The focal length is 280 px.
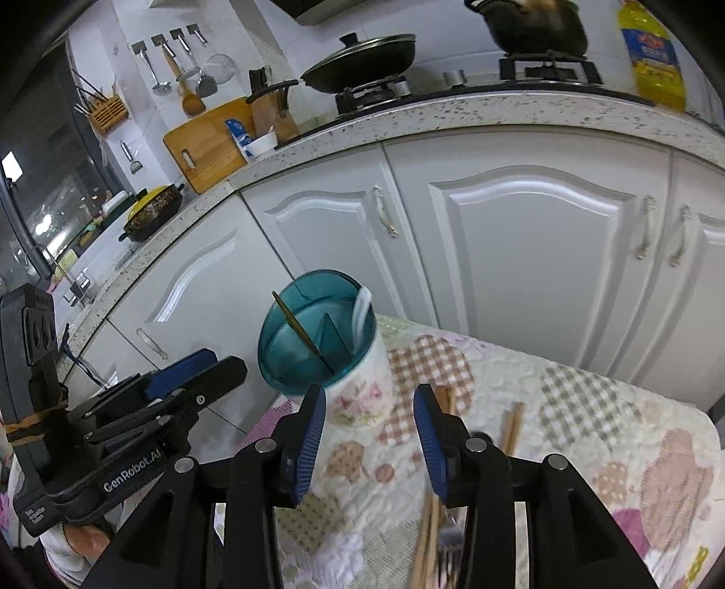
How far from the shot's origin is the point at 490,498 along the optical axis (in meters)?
0.056

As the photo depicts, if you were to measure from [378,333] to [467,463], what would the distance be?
0.169 meters

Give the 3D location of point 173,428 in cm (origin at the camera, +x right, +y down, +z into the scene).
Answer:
(-7.9, 4.4, 8.9)

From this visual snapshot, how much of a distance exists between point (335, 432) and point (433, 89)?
0.957m

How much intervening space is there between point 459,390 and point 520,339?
1.155 ft

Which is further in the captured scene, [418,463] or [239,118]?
[239,118]

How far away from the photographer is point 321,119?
0.910 metres

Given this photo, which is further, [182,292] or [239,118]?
[239,118]

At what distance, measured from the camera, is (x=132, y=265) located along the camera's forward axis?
431mm

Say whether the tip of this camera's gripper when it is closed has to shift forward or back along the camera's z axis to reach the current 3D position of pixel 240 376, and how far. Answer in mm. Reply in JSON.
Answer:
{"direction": "forward", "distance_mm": 26}

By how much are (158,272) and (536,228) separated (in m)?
0.750

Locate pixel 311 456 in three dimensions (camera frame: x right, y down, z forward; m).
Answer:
(-0.017, 0.043, 0.081)

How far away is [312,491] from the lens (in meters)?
0.260

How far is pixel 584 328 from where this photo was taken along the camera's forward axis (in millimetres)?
420

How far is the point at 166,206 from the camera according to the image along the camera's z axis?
700 mm

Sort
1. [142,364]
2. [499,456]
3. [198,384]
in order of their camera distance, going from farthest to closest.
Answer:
[142,364]
[198,384]
[499,456]

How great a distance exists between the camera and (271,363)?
26.0 cm

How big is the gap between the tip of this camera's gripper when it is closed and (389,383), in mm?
152

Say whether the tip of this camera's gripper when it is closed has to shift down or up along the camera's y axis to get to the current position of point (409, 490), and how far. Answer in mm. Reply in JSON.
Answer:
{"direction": "down", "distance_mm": 125}

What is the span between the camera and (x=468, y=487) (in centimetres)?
6.5

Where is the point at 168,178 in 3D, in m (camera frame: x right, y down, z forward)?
(-0.818, -0.596, 0.835)

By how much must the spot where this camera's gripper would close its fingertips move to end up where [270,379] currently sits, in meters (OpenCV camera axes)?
(-0.085, 0.015, 0.106)

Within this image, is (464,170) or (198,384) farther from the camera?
(464,170)

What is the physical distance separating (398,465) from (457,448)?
0.207 m

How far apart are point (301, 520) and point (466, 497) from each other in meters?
0.256

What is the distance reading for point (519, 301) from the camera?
1.551ft

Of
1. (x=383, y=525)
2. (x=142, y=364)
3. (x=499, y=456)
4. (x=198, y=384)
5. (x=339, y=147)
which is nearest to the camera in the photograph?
(x=499, y=456)
